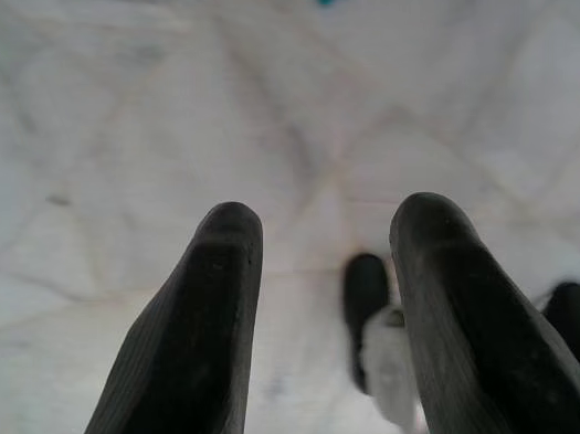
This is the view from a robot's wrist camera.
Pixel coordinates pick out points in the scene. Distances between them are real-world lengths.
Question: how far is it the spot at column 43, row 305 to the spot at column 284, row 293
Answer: 34.8 centimetres.

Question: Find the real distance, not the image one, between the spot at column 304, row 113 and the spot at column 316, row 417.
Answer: 43.5 centimetres.

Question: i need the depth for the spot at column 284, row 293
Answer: 64.8 centimetres.

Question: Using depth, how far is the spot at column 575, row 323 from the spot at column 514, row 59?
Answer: 37.9 centimetres.

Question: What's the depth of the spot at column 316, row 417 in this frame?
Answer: 64.7 centimetres.

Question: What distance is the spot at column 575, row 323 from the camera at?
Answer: 57.7 centimetres.

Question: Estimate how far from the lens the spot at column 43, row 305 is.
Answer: 65.6 centimetres.

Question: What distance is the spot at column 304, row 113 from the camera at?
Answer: 64.7 centimetres.

